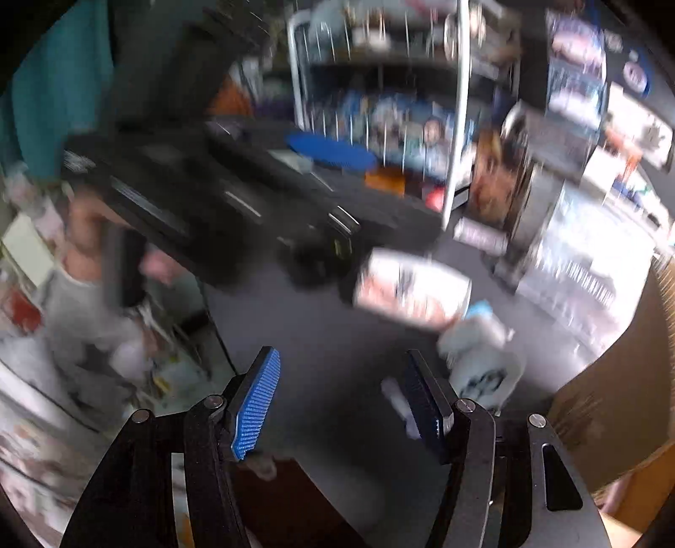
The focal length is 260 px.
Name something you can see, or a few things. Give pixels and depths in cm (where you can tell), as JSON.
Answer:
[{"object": "toy", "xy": [481, 354]}, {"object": "packet", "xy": [414, 291], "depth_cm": 26.1}]

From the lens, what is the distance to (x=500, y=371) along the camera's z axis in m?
0.160

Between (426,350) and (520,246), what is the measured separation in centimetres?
24.9

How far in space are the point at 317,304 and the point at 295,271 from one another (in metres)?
0.064

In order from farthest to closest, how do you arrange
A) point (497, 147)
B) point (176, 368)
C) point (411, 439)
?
1. point (176, 368)
2. point (497, 147)
3. point (411, 439)

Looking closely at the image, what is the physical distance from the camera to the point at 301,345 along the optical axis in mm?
261

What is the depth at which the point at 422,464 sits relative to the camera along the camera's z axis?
16.9 centimetres

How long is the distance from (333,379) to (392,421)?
68 millimetres

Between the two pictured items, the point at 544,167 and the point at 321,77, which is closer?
the point at 544,167

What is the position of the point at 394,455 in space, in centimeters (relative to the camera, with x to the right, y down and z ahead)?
(4.8, 13.9, 17.9)

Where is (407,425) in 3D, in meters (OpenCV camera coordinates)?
(0.061, 0.118, 0.193)

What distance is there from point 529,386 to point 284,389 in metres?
0.247

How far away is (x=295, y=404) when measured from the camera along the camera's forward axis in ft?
0.716

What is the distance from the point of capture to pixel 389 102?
351mm

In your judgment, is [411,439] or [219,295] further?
[219,295]

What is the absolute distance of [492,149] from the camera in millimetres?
289

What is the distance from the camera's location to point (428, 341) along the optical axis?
0.821 feet

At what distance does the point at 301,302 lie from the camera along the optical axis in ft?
0.984
